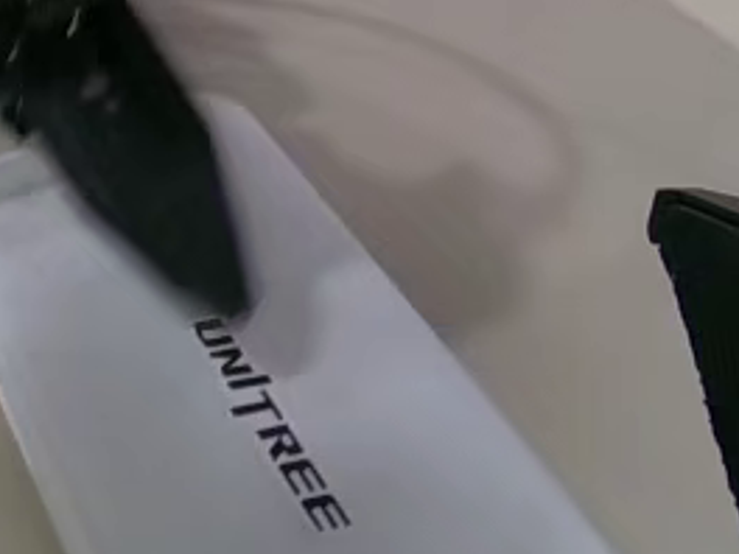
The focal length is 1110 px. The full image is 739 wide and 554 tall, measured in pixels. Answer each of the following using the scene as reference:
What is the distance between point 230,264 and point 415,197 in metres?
0.09

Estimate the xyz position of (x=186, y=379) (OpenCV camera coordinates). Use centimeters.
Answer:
(-4.0, 2.2, 24.3)

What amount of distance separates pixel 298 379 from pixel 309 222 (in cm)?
5.0

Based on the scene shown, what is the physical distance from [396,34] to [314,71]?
3.4 centimetres

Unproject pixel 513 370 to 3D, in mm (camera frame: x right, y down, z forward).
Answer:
(31, 20, 255)

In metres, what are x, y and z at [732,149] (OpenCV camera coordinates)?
(0.100, -0.036, 0.324)

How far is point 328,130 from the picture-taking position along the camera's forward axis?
31.1 centimetres

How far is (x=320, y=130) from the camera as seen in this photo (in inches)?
12.24

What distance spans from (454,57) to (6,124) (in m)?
0.16

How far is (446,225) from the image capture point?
0.29m

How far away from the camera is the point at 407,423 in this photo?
0.24m

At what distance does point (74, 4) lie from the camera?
214mm

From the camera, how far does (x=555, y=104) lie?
331mm

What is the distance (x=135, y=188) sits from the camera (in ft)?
0.70

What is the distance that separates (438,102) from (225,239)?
0.423 ft

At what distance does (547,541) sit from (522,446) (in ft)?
0.07

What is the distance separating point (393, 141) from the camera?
311mm

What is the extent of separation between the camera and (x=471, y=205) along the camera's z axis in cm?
29.4
